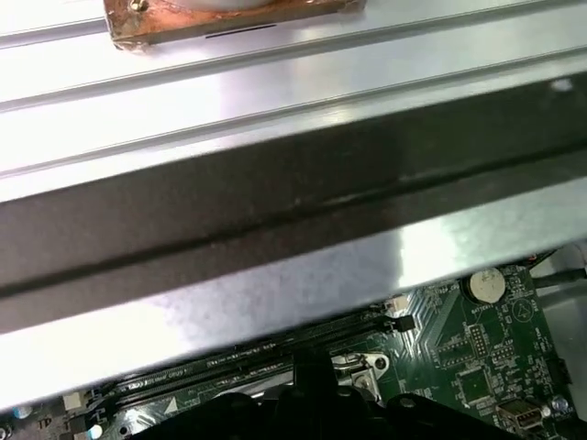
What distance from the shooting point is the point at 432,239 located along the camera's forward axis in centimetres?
3.8

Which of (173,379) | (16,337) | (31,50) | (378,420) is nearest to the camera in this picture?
(16,337)

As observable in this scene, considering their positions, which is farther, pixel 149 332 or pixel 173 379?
pixel 173 379

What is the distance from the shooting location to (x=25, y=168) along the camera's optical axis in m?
0.197

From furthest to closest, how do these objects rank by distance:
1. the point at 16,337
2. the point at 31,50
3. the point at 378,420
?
the point at 31,50 → the point at 378,420 → the point at 16,337

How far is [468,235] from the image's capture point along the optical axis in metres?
0.039

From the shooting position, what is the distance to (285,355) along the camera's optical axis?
17.7 centimetres

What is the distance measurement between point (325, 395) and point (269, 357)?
3.13 inches

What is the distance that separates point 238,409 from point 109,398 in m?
0.103

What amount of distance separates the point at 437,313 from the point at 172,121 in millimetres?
181

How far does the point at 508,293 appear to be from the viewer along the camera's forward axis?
0.642 ft

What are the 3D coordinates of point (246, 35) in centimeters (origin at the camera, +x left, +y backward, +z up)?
(2.8, -22.1, 11.5)

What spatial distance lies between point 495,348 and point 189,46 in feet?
0.795

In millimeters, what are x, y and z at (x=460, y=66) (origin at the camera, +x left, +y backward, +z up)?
(-110, -234, 102)

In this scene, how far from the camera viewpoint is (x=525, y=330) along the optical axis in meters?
0.194

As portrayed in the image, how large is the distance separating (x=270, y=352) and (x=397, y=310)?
0.064 m

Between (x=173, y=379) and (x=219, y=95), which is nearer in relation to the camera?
(x=173, y=379)

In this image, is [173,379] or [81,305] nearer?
[81,305]

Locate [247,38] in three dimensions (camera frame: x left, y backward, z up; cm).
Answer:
(2.7, -22.0, 11.3)

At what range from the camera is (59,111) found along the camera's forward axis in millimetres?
202

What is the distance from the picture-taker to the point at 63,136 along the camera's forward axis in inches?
7.91

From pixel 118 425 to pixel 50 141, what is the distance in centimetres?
15.3

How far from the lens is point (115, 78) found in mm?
208
